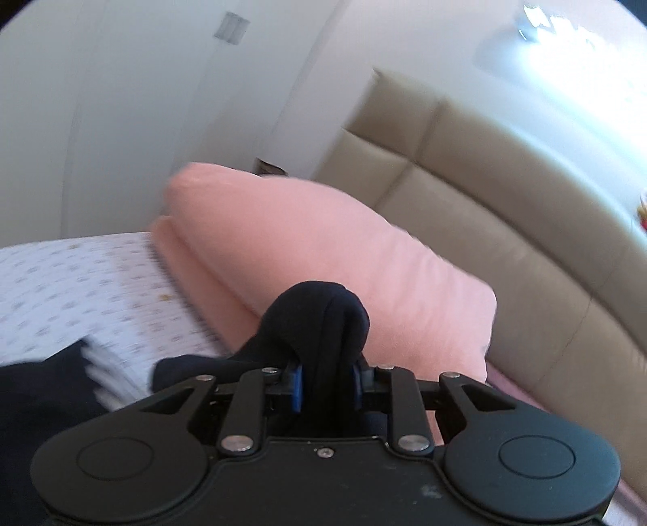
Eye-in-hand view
Operator: Give me the depth of pixel x=297, y=119. In centimetres, please.
Robot: Approximately 138.1 centimetres
Operator: What distance is pixel x=299, y=126 from the camera at, in centimetres?
Robot: Approximately 138.1 centimetres
Operator: Estimate depth: pixel x=157, y=183. In centimetres, please.
Robot: Approximately 113.8 centimetres
Operator: How far away from the viewer does pixel x=322, y=92 sit, in centimetres?
Robot: Approximately 127.2 centimetres
